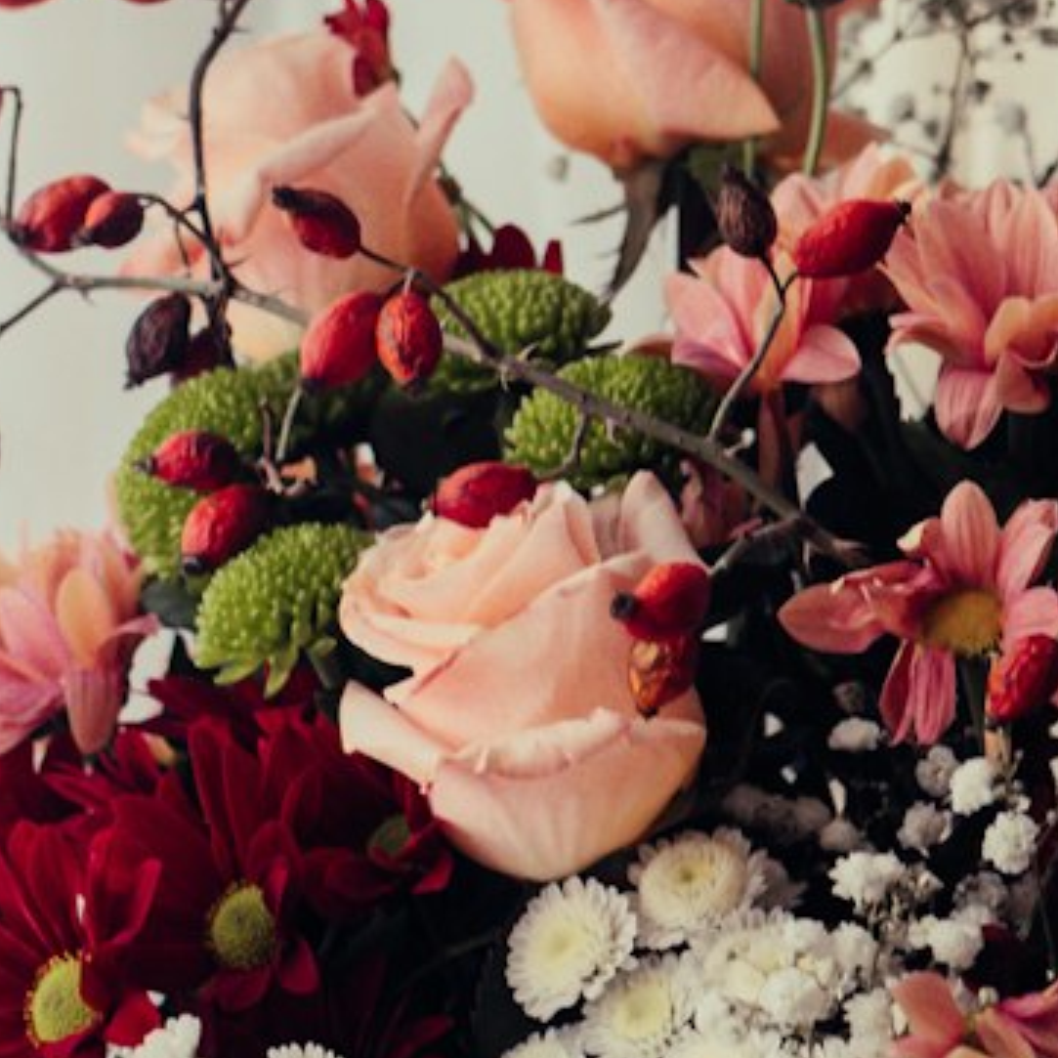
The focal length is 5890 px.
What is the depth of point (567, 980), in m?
0.952
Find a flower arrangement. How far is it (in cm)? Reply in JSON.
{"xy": [748, 909], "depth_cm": 96.4}
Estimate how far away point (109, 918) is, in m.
0.938
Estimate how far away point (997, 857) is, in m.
0.946
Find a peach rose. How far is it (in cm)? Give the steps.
Position in the image: (523, 675)
Edge pixels: (496, 520), (555, 880)
Apparent span = √((555 − 496)² + (880 − 520)²) = 365 px
Real span ≈ 5.9 cm
Depth = focal length × real span / apparent span = 5890 × 5.9 / 365 = 95.2 cm
